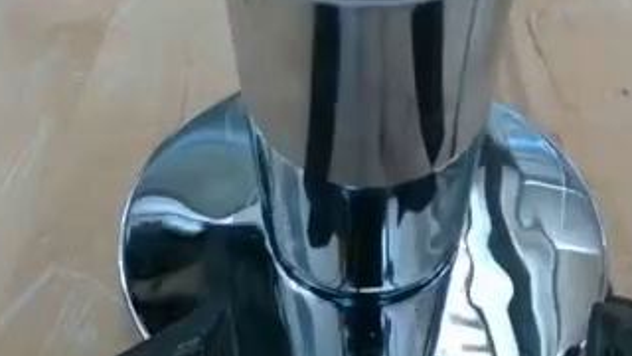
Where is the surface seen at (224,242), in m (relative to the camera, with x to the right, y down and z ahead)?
(-0.018, 0.013, 0.130)

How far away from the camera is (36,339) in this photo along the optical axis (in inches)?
5.12

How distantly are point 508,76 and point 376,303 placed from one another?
0.100m

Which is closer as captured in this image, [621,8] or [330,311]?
[330,311]

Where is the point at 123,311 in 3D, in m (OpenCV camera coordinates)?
(-0.040, 0.028, 0.135)

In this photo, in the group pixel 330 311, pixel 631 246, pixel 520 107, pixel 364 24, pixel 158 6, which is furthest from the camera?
pixel 158 6

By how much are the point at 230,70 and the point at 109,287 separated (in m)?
0.075

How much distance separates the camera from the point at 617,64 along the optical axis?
191 mm

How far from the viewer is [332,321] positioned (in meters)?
0.115

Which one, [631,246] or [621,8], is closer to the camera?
[631,246]

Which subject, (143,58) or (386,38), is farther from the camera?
(143,58)

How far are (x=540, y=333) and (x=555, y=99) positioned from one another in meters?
0.084

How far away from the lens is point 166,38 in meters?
0.196

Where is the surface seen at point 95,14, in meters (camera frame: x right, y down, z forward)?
(-0.067, -0.049, 0.203)

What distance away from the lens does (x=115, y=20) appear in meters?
0.201

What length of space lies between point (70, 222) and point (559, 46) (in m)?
0.148

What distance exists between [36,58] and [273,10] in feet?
0.435

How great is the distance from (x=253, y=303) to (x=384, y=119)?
1.99 inches

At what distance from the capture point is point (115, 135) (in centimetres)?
16.9

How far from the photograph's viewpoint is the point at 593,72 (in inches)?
7.43

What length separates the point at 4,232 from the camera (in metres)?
0.148

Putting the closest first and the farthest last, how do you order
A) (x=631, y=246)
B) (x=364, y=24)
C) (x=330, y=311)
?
(x=364, y=24) → (x=330, y=311) → (x=631, y=246)

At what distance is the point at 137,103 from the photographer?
0.177m
